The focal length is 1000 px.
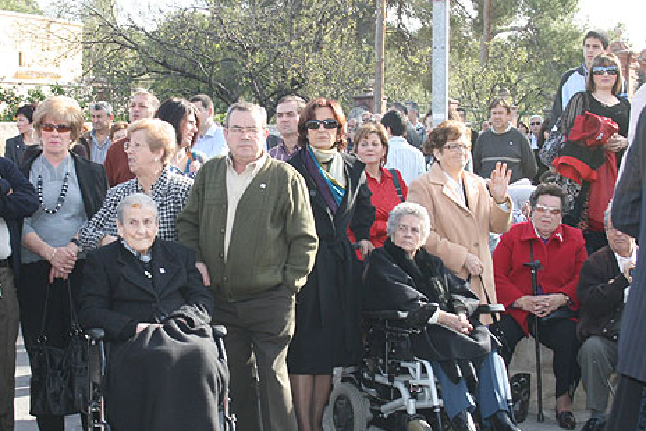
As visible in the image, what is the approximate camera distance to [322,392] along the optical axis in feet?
19.7

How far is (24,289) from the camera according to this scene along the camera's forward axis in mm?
5679

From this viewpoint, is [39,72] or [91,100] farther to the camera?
[39,72]

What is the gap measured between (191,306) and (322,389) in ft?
4.45

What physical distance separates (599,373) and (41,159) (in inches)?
150

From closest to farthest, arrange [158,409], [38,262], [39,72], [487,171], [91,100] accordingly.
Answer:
[158,409], [38,262], [487,171], [91,100], [39,72]

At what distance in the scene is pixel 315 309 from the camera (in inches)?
230

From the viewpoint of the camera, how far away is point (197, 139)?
801cm

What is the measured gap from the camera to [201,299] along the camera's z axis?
503 cm

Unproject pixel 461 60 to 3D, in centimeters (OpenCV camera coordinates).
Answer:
(428, -480, 3117)

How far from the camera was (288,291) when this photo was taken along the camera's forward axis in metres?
5.24

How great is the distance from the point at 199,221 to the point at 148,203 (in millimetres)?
338

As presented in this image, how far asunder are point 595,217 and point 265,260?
11.7ft

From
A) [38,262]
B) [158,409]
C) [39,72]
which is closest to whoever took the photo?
[158,409]

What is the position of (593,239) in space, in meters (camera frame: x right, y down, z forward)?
(2.11, 0.19, 7.86)

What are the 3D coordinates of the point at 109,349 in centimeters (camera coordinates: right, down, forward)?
(-104, 65, 478)

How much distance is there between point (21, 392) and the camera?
24.8 feet

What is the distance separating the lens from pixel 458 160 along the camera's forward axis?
6735mm

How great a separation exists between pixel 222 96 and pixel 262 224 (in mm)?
17396

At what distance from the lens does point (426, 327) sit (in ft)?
19.2

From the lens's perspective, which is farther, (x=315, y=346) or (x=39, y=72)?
(x=39, y=72)

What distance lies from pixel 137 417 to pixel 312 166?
6.78ft

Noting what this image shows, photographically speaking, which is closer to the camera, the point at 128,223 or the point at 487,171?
the point at 128,223
